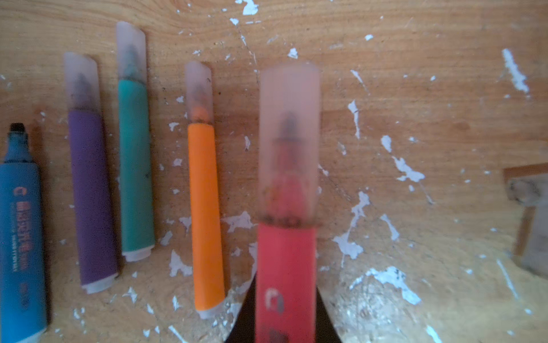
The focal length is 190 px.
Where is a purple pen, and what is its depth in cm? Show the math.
Pixel: (92, 193)
Edge pixels: (80, 54), (100, 291)
Apparent span = √((100 − 80)² + (291 − 54)²) = 238 px
Actual span ≈ 13.4 cm
Depth = focal length × actual span / apparent span = 190 × 13.4 / 238 = 10.7 cm
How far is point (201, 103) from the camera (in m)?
0.114
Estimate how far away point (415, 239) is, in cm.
11.2
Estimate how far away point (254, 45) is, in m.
0.129
